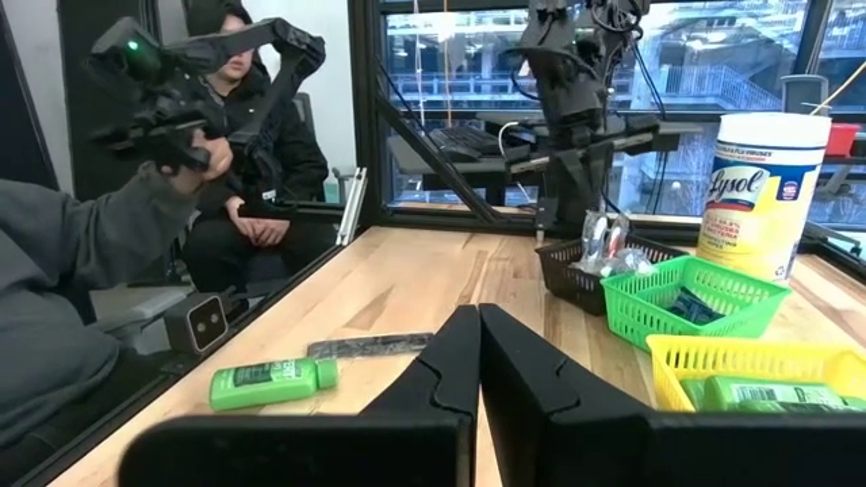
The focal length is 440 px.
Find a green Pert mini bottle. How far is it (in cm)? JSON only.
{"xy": [268, 383], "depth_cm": 35.9}
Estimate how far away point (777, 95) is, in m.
3.020
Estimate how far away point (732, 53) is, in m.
3.027
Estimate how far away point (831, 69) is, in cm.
291.8
